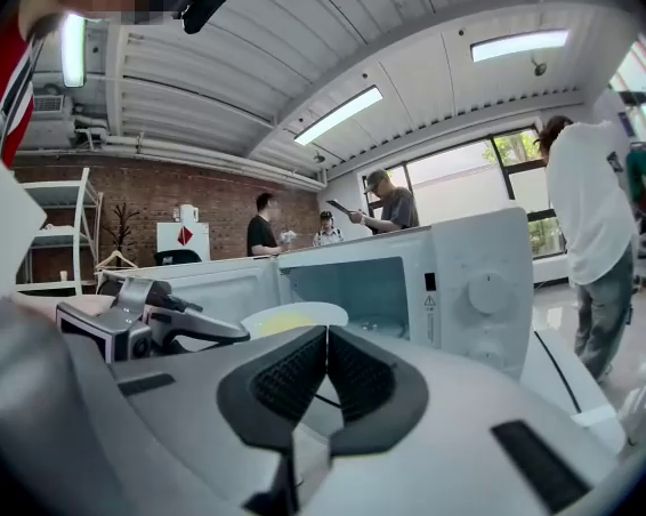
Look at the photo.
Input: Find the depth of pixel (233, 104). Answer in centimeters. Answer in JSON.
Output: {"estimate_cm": 114.5}
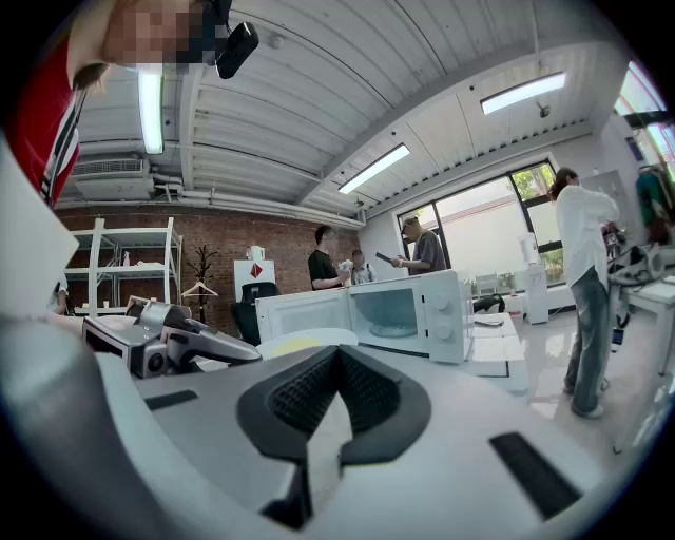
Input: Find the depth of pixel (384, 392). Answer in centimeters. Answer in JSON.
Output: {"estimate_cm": 6.2}
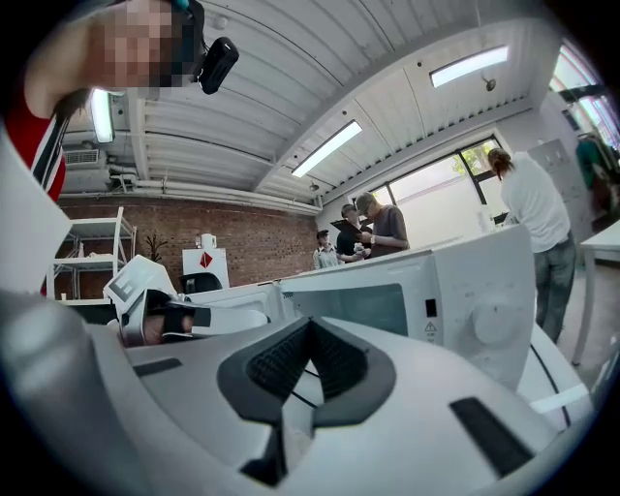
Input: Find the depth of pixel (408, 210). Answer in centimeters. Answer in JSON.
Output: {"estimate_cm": 214.7}
